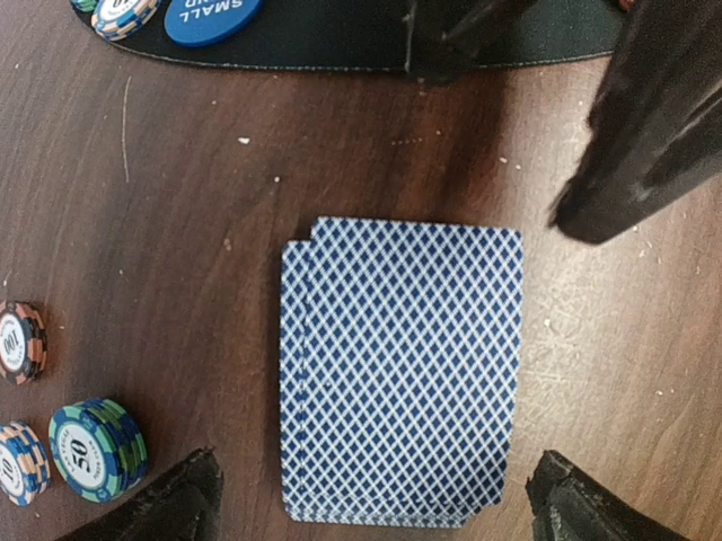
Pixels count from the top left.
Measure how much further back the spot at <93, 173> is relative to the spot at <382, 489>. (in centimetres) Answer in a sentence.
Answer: The difference in camera distance, the spot at <93, 173> minus the spot at <382, 489>, is 3 centimeters.
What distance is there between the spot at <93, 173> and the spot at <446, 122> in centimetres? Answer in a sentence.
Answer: A straight line from the spot at <93, 173> to the spot at <446, 122> would be 15 centimeters long.
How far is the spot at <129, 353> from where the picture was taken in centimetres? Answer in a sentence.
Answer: The estimated depth of the spot at <129, 353> from the camera is 13 centimeters.
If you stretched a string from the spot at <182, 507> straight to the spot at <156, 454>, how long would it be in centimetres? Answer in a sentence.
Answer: The straight-line distance between the spot at <182, 507> and the spot at <156, 454> is 7 centimeters.
